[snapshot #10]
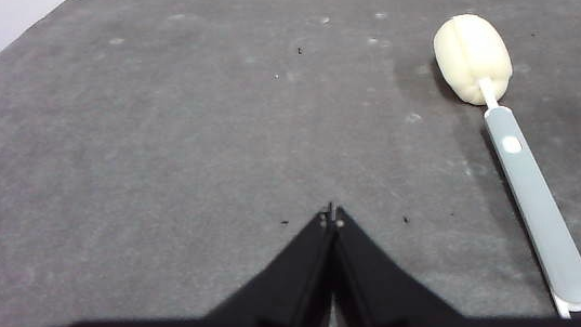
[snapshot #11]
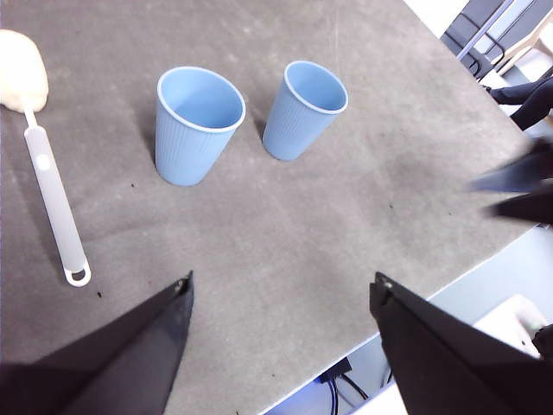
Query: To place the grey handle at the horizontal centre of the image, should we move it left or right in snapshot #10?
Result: left
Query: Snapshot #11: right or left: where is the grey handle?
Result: left
